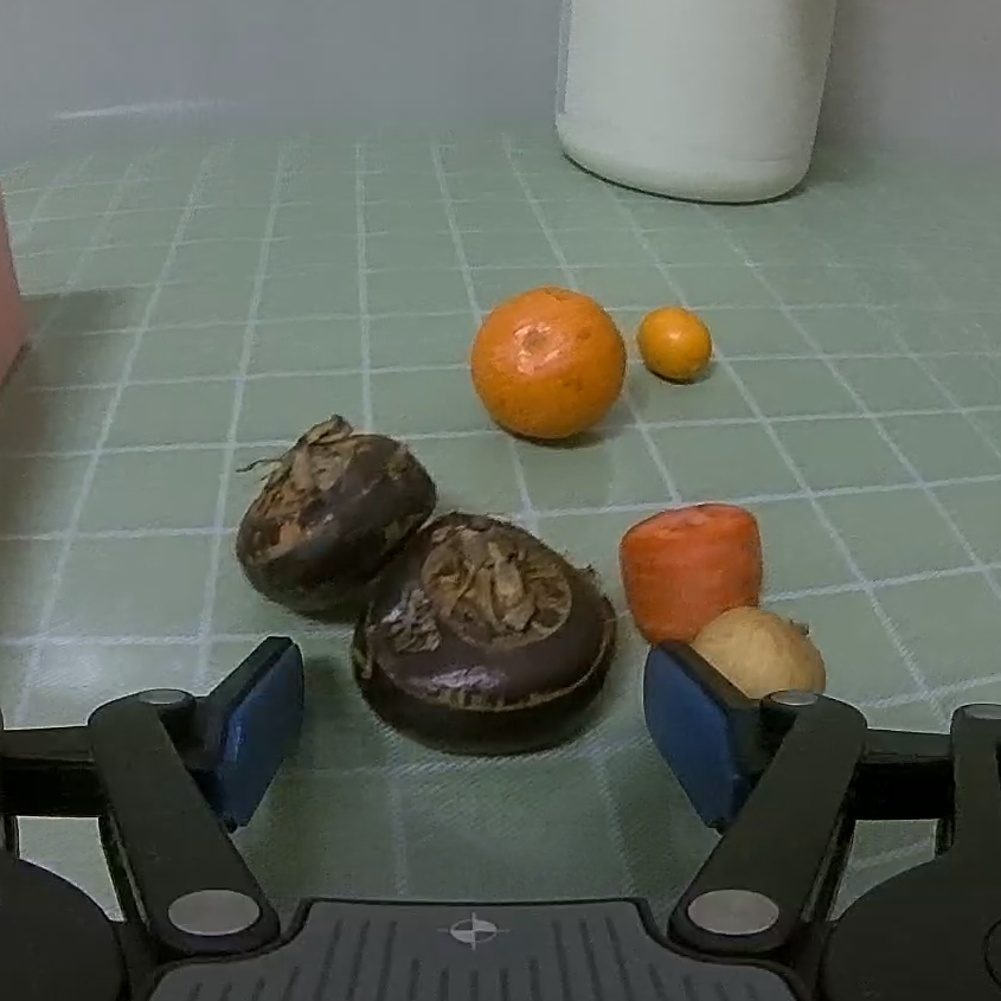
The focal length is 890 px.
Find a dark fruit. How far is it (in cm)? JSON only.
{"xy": [485, 639], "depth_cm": 14.6}
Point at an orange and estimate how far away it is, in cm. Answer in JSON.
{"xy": [550, 355], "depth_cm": 21.5}
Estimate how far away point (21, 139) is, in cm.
45.0
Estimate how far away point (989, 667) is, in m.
0.171
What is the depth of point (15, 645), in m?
0.169
